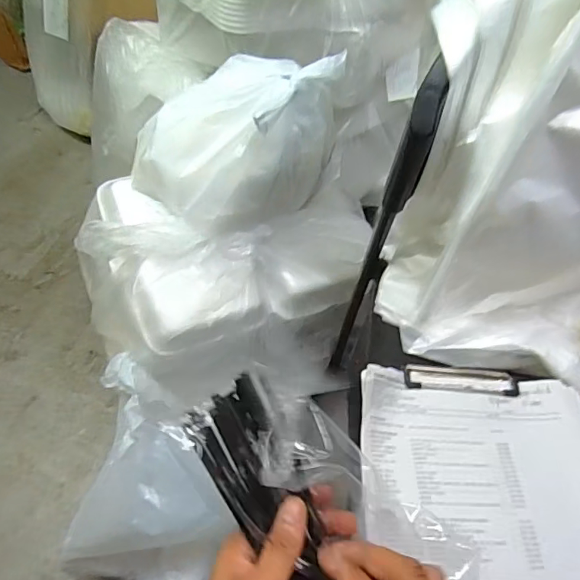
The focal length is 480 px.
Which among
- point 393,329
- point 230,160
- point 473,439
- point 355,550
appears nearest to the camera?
point 355,550

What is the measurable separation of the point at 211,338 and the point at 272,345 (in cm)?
10.4

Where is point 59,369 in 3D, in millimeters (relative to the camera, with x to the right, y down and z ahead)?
(-463, 160, 954)

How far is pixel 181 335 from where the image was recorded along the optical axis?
631 millimetres

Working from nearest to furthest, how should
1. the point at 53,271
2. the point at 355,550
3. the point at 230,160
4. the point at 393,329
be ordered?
the point at 355,550 < the point at 393,329 < the point at 230,160 < the point at 53,271

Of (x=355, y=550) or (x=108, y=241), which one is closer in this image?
(x=355, y=550)

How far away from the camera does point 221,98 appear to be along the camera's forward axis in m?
0.615

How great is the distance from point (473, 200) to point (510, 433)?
223 millimetres

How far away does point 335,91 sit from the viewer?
0.829m

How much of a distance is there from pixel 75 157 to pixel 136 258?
901 millimetres

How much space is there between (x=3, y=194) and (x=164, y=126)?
870mm

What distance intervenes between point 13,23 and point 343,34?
49.73 inches

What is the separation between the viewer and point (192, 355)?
64.7cm

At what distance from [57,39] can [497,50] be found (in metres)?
1.245

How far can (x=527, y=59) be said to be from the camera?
39.9 centimetres

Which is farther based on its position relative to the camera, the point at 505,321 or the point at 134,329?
the point at 134,329

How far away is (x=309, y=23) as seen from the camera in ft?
2.468

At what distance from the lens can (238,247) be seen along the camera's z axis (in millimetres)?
668

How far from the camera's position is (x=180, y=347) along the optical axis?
63.5 cm

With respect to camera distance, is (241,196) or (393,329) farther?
(241,196)

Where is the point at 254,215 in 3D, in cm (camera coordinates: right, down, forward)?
(-5.1, -10.7, 68.1)

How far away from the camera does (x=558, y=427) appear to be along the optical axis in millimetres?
457

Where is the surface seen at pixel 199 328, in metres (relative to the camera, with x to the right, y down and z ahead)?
(-0.122, 0.052, 0.644)
